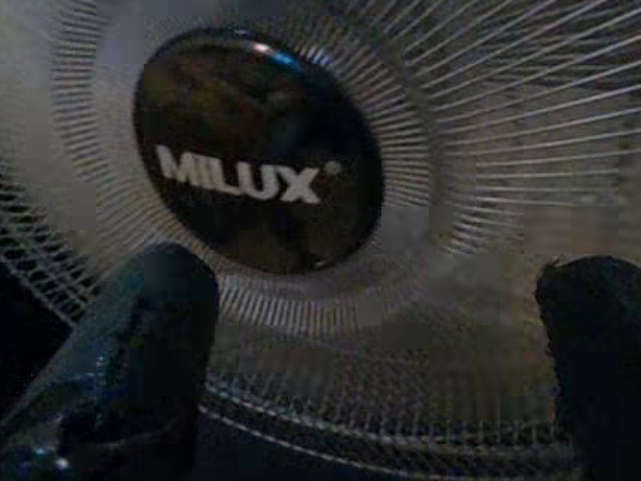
[request] Point (220, 147): less than 39 centimetres from camera? (Y/N)
[reply] Y
[request] Point (114, 69): less than 10 centimetres from camera? (Y/N)
[reply] N
[request] Point (334, 334): less than 12 centimetres from camera? (Y/N)
[reply] N
[request] Point (190, 272): less than 10 centimetres from camera? (Y/N)
[reply] Y
